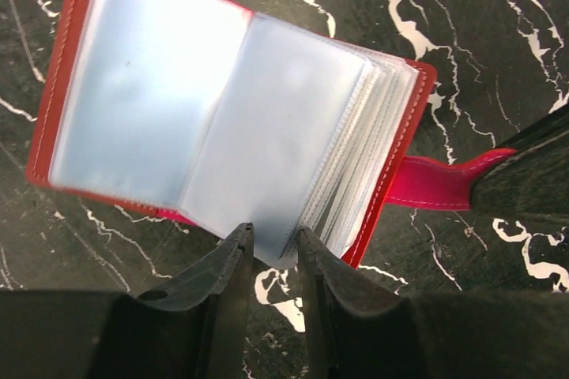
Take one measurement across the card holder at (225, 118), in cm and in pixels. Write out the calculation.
Actual size ≈ 14.4 cm
Edges: (49, 70), (391, 179)
Apparent size = √((391 - 49)² + (179 - 70)²) = 359 px
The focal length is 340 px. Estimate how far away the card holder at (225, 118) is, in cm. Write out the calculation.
Depth = focal length · actual size / apparent size = 340 · 14.4 / 359 = 13.6 cm
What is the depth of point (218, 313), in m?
0.071
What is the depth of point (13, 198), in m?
0.155
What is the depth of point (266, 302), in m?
0.189
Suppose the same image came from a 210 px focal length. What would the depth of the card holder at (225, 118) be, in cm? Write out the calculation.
Depth = focal length · actual size / apparent size = 210 · 14.4 / 359 = 8.4 cm
